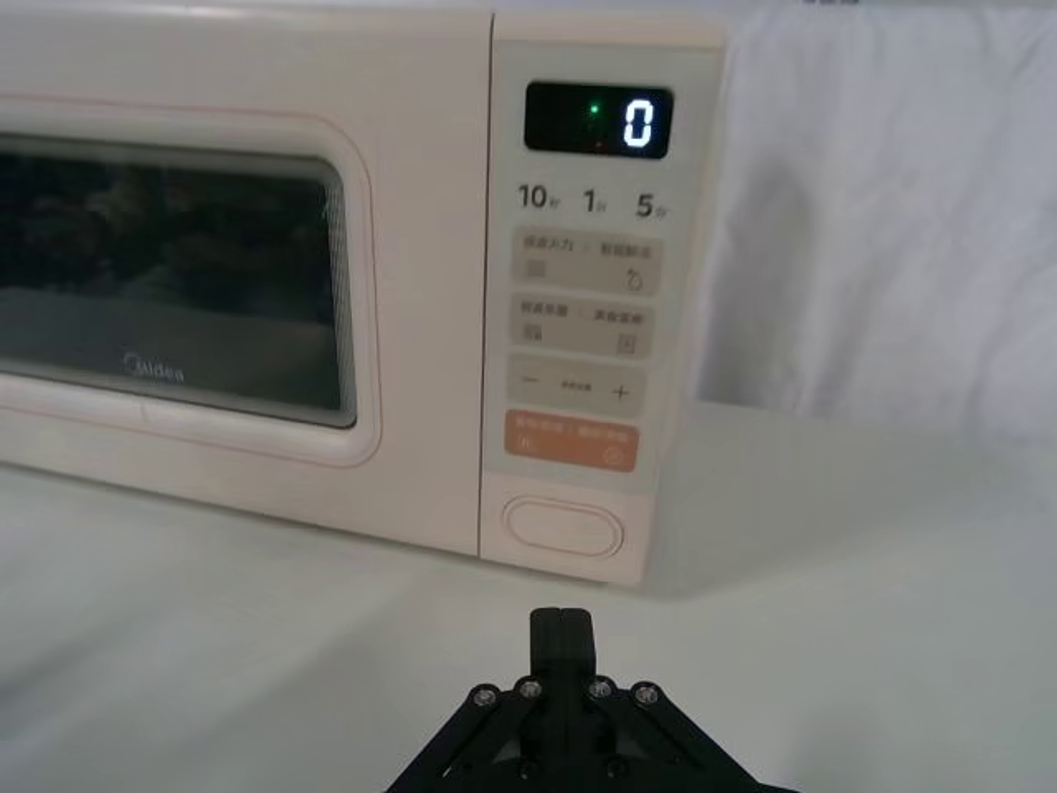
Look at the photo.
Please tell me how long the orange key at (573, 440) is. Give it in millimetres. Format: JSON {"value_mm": 57}
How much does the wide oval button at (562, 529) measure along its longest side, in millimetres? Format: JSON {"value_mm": 58}
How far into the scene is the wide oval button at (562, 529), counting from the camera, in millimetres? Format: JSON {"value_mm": 308}
